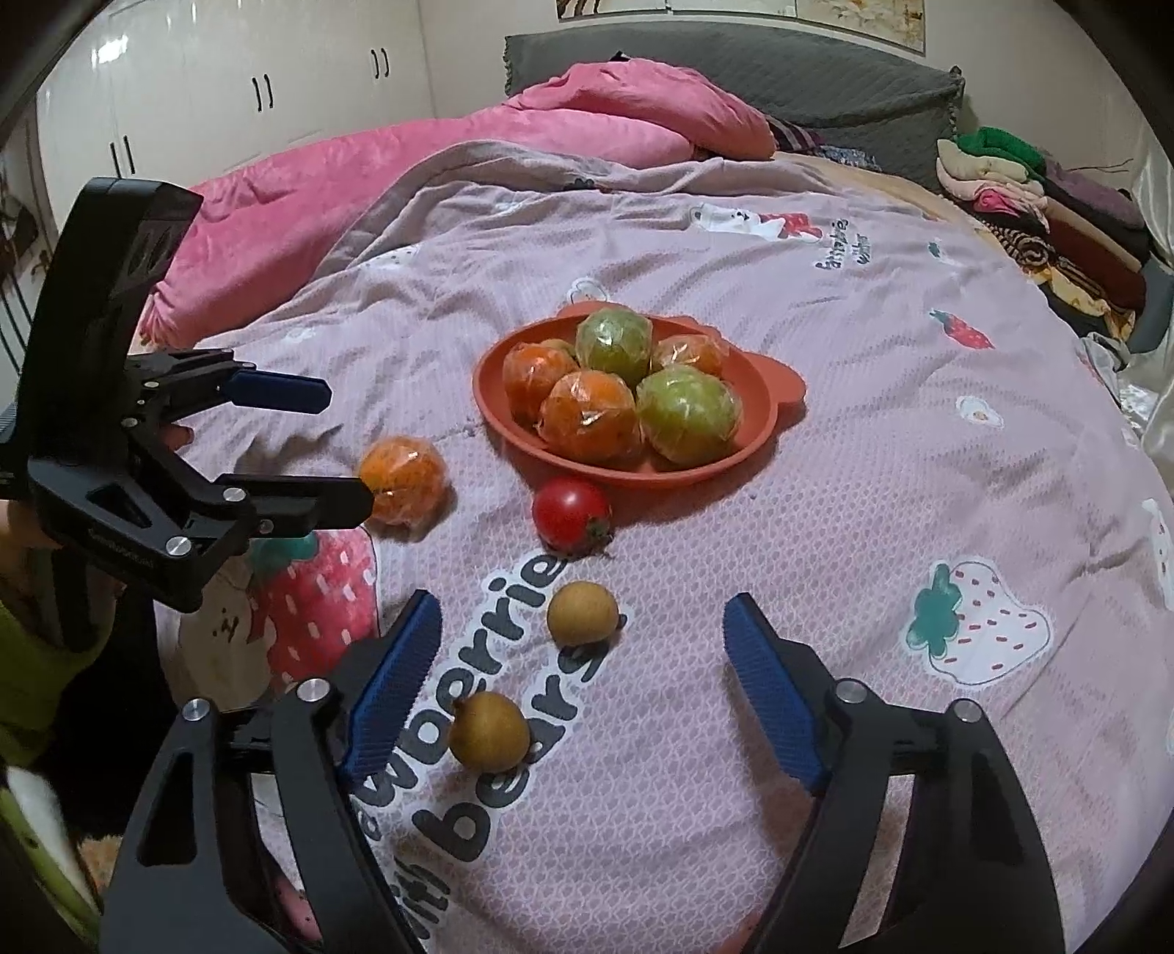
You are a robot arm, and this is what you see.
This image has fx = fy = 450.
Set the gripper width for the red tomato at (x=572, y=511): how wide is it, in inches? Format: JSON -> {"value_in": 1.2}
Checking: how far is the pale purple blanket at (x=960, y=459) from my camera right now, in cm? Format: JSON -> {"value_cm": 16.8}
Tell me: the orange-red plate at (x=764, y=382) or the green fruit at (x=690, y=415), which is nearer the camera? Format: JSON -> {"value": "green fruit"}
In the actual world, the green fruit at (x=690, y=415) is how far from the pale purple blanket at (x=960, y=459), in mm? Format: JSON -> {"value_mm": 149}
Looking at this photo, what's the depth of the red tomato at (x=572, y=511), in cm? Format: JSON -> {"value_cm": 16.7}
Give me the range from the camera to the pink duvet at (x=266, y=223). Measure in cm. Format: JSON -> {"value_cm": 35.2}
